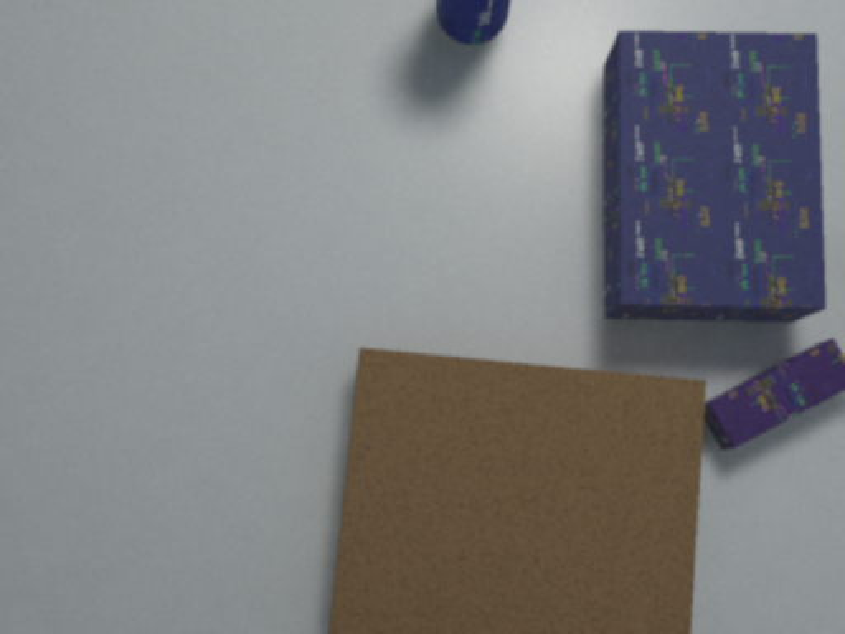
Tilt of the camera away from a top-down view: 8 deg
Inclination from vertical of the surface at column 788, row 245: 90 deg
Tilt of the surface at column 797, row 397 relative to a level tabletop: 0 deg
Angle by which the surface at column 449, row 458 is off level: 0 deg
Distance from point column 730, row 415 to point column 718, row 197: 14.4 cm
